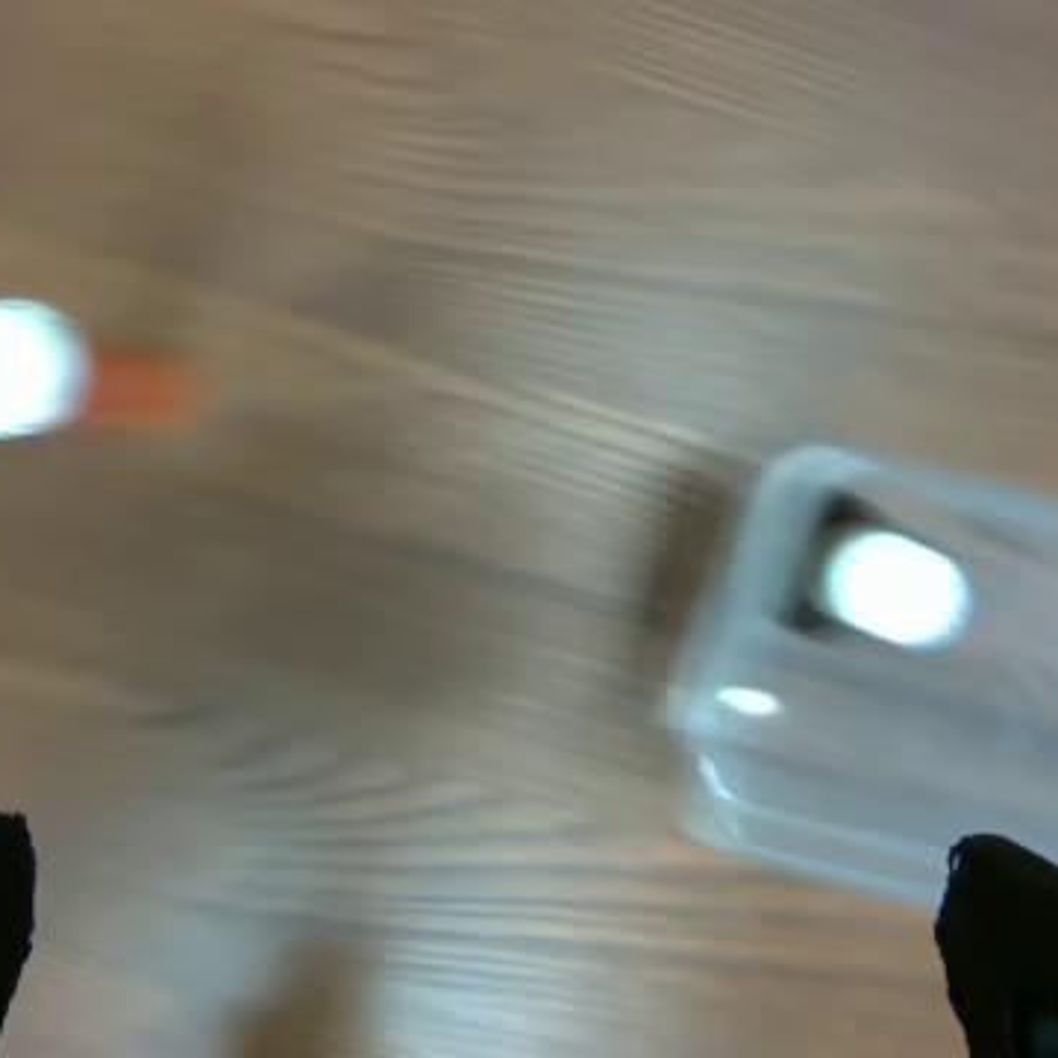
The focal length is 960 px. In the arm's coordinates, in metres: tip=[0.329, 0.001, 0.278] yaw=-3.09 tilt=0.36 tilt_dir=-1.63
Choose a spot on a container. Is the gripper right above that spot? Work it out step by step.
Container: at (991, 659)
Spot straight below the gripper: (454, 550)
Offset right in the picture: about 0.220 m
Offset up in the picture: about -0.044 m
Picture right, in the arm's axes = (cos(yaw), sin(yaw)) = (cos(-3.09), sin(-3.09)) = (-0.999, -0.052)
Picture up, in the arm's axes = (-sin(yaw), cos(yaw)) = (0.052, -0.999)
Move = offset right * picture right + offset up * picture up = 0.220 * (-0.999, -0.052) + (-0.044) * (0.052, -0.999) = (-0.222, 0.033) m
New position = tip + move = (0.329, 0.001) + (-0.222, 0.033) = (0.107, 0.034) m
Distance to move = sqrt((-0.222)^2 + 0.033^2) = 0.224 m
Lined up (within 0.02 m)? 0.224 >= 0.02, so no
